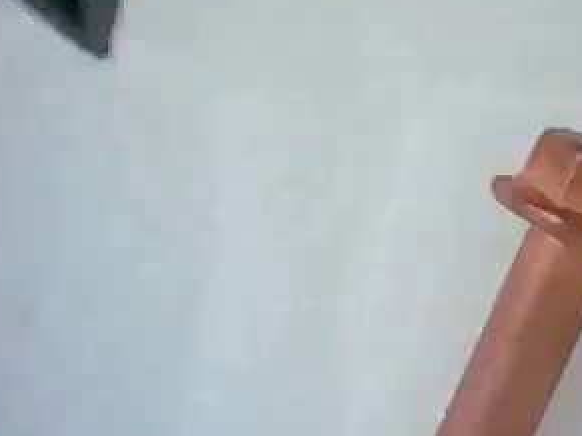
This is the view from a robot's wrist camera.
depth from camera for the spot at pixel (276, 120)
The z-distance from the camera to the spot at pixel (276, 120) is 21.6 cm.
Distance, the spot at pixel (405, 30) to the spot at pixel (373, 303)?
From the spot at pixel (405, 30) to the spot at pixel (373, 303) it is 6.5 cm.
camera to the spot at pixel (373, 303) distance pls
The z-distance from the camera to the spot at pixel (373, 303) is 21.1 cm.
How far are the spot at pixel (254, 94) and the spot at pixel (156, 64) from each other?
The distance from the spot at pixel (254, 94) to the spot at pixel (156, 64) is 2.4 cm.
Calculate the distance from the spot at pixel (315, 431) to the spot at pixel (100, 118).
distance from the spot at pixel (315, 431) to the spot at pixel (100, 118) is roughly 9.0 cm
Tell me the distance between the camera and the spot at pixel (315, 431).
By my estimate, the spot at pixel (315, 431) is 21.3 cm from the camera.
Tell me the distance from the viewpoint to the spot at pixel (254, 94).
Seen from the camera, the spot at pixel (254, 94) lies at a depth of 21.7 cm.
Estimate the distance between the camera and the spot at pixel (405, 30).
The spot at pixel (405, 30) appears at a camera distance of 21.2 cm.
